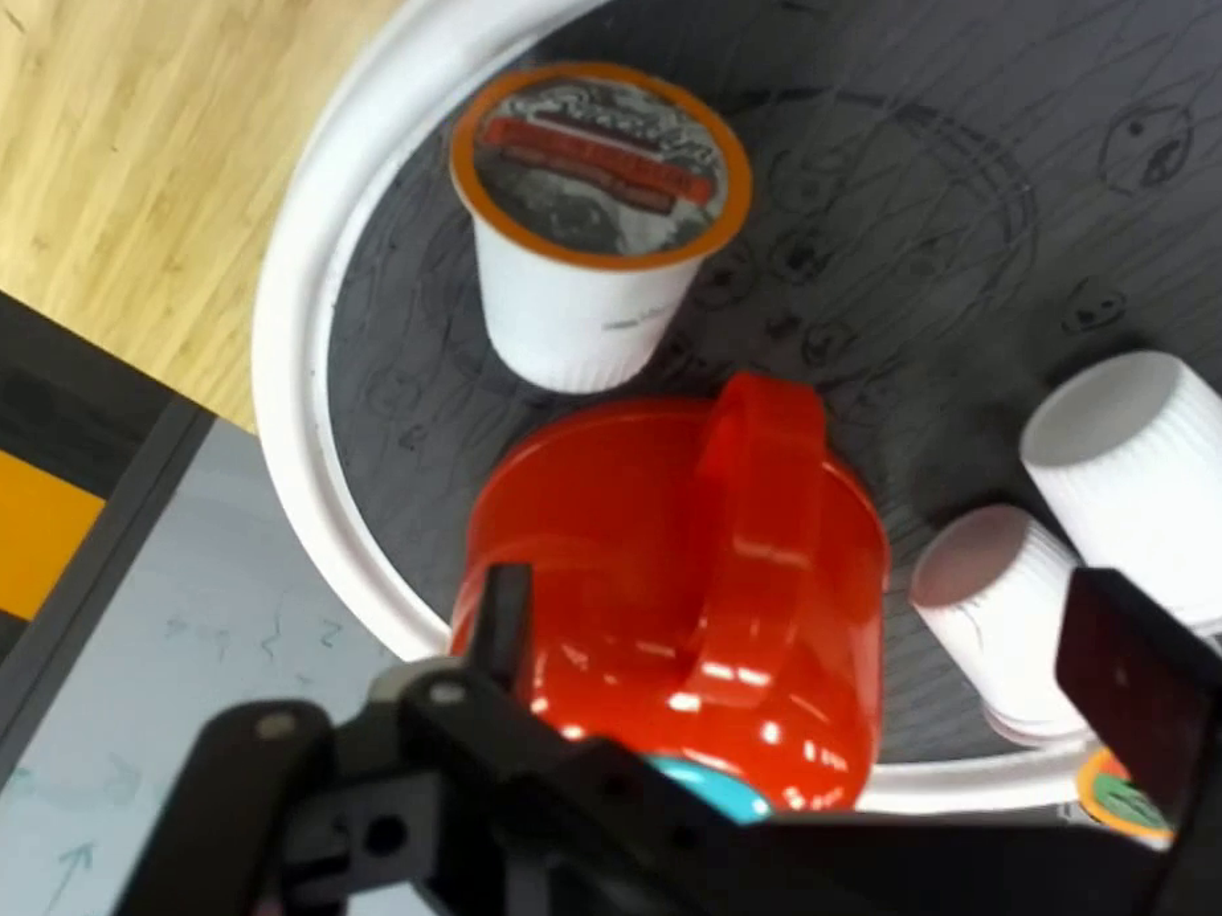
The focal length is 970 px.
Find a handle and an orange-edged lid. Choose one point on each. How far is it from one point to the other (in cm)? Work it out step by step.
Handle: at (760, 458), depth ≈ 17.0 cm
Orange-edged lid: at (601, 167), depth ≈ 15.6 cm
Offset in the image plane ≈ 5.4 cm
Depth offset = 17.0 - 15.6 = 1.4 cm
Distance = √(offset in the image plane² + depth offset²) = √(5.4² + 1.4²) = 5.6 cm
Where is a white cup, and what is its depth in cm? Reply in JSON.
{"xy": [1184, 504], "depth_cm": 18.7}
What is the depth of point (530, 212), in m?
0.151
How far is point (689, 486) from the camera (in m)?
0.204
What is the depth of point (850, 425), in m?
0.226
